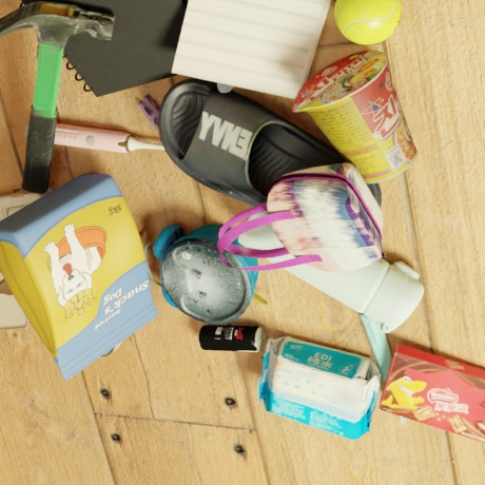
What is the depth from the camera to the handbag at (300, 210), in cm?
101.1
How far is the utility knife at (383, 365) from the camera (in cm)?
114.2
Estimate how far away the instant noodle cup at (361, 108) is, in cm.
99.6
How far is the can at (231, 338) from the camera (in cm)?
121.5
